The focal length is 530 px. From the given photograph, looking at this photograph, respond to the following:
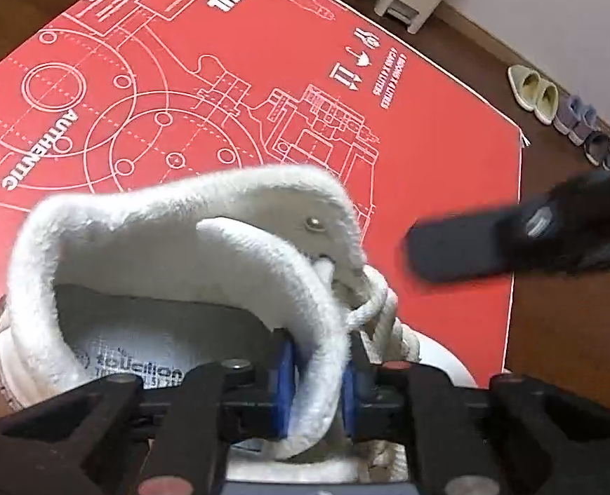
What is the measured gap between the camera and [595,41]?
1729 millimetres

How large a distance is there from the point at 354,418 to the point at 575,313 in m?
1.543

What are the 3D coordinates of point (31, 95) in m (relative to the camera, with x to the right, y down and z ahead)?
(-0.169, -0.091, 0.279)

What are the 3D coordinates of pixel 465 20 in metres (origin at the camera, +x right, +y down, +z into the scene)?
(0.647, -0.913, 1.903)

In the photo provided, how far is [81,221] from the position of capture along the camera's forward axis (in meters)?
0.139

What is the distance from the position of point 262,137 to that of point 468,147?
20.1 cm

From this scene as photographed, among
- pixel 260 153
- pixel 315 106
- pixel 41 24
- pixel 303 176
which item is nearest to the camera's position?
pixel 303 176

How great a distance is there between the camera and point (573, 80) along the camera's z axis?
1.903 m

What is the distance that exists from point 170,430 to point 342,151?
0.313 m

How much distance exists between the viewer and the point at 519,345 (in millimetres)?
1257

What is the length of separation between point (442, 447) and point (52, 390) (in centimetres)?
9.7

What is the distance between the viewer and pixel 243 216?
0.160m

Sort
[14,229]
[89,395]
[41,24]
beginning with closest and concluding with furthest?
[89,395] → [14,229] → [41,24]

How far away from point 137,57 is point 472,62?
180.2 centimetres

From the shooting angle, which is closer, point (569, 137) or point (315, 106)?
point (315, 106)

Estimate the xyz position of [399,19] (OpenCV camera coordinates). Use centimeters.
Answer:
(34.5, -83.8, 177.3)

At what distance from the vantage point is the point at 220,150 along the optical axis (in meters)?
0.322

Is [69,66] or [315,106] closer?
[69,66]

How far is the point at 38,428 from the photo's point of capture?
0.076 metres

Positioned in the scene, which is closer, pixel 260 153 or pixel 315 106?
pixel 260 153

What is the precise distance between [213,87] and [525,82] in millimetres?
1914

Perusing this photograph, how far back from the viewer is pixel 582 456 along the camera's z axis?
62mm

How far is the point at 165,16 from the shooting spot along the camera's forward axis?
359 millimetres
